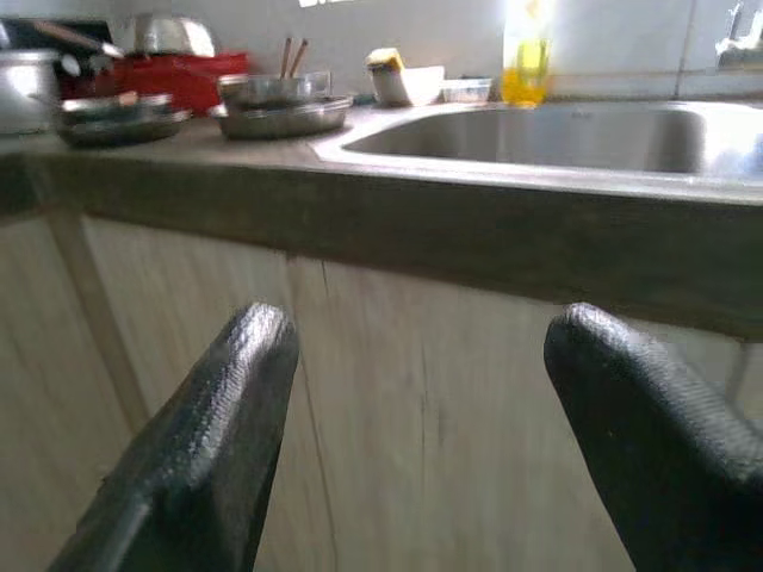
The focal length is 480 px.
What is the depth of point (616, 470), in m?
0.078
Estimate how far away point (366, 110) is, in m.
0.807
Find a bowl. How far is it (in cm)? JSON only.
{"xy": [411, 86], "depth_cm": 78.7}
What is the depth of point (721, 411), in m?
0.065
